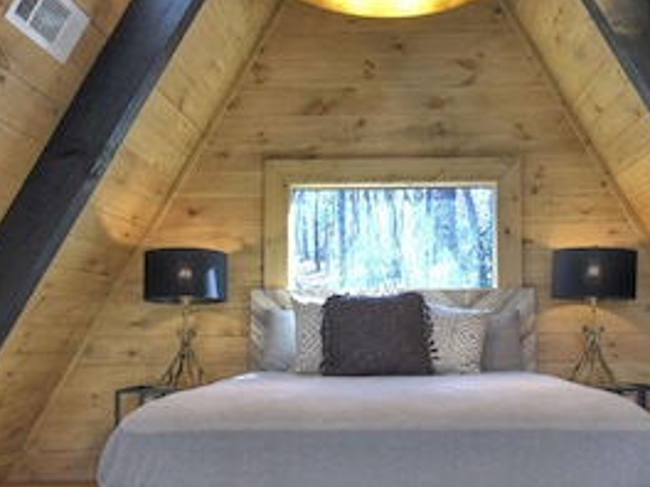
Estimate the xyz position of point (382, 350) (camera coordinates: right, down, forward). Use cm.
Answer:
(26, 46, 308)

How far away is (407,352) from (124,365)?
165 cm

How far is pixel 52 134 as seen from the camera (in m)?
2.62

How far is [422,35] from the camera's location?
3950 millimetres

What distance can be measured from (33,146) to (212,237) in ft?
4.83

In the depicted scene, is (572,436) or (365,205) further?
(365,205)

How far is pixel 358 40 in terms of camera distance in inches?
157

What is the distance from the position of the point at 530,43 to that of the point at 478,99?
0.41 metres

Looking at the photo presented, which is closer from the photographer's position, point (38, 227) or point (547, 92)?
point (38, 227)

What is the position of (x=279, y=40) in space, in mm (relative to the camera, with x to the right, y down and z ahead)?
(-234, -1102, 4010)

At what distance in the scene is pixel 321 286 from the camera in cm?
394

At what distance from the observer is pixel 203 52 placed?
3.45 meters

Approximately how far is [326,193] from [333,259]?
37 cm

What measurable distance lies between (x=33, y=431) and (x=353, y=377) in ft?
6.29

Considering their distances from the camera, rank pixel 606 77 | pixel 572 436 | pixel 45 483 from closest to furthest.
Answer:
1. pixel 572 436
2. pixel 606 77
3. pixel 45 483

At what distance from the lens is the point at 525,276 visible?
12.4 feet

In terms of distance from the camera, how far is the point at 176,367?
379cm

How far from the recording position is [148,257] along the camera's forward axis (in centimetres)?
351

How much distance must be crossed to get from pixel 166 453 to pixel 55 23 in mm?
1370

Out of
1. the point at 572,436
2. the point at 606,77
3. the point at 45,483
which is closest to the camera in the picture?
the point at 572,436

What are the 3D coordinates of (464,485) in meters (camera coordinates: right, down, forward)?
(0.36, 0.62, 1.80)

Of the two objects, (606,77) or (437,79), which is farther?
(437,79)

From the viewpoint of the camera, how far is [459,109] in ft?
12.8
